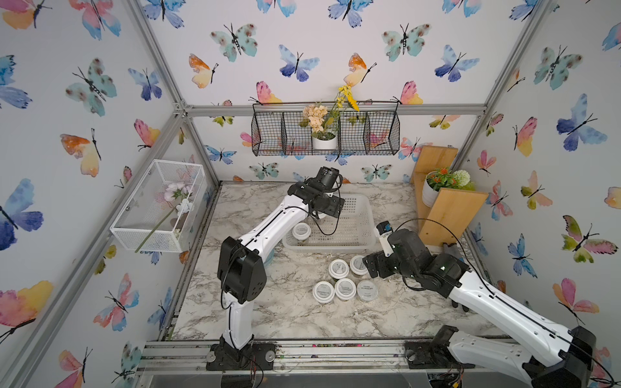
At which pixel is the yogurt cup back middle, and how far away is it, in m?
(338, 268), 0.871 m
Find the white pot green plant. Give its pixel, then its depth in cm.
(434, 180), 94.3 cm
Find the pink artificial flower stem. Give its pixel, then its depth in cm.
(178, 196), 76.6 cm
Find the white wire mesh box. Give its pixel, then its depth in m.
(166, 207), 0.752 m
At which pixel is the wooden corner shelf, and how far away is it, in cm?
(452, 213), 85.8 cm
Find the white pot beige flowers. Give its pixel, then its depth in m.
(322, 121), 0.841 m
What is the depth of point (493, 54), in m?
0.83
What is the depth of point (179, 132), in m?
0.98
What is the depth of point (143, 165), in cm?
73.5
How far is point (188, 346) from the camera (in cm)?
78.1
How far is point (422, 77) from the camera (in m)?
0.89
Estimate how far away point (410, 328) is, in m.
0.81
